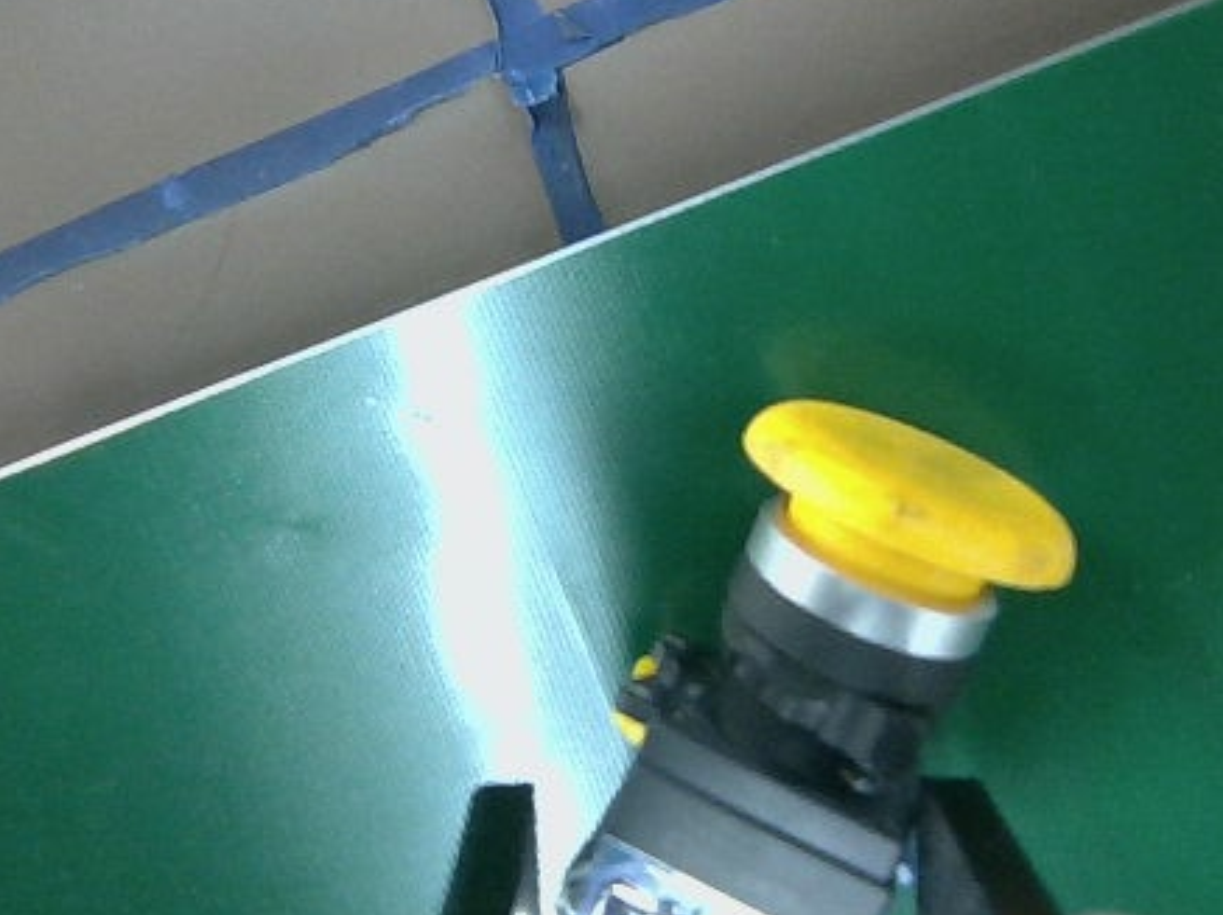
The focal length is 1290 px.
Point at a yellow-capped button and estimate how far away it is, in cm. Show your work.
Position in the image: (896, 507)
Edge pixels: (745, 432), (1053, 586)
Size in pixels = √((1053 - 745)² + (586 - 432)²) = 344 px
True size ≈ 4.1 cm
Depth = focal length · true size / size in pixels = 1290 · 4.1 / 344 = 15.4 cm
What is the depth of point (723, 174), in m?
0.236
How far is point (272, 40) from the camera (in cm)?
25.1
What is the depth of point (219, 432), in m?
0.184
